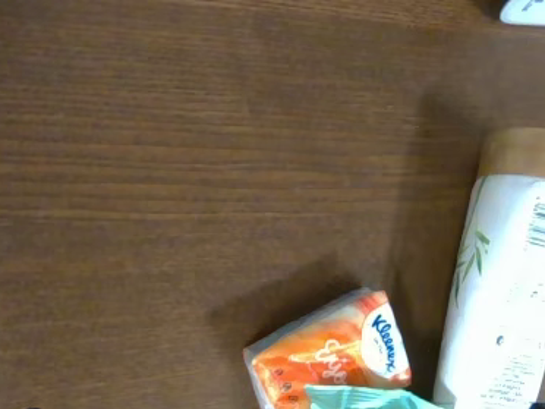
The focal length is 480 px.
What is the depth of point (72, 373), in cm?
21.5
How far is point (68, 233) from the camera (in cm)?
21.5
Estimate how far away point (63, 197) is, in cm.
21.4
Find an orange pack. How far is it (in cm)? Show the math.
Location: (339, 346)
Endpoints: (261, 404), (397, 330)
Span in the image = sqrt((397 - 261)**2 + (404 - 330)**2) = 155 px
Real span ~ 7.6 cm
Distance from the camera = focal length * real span / span in the image = 480 * 7.6 / 155 = 23.5 cm
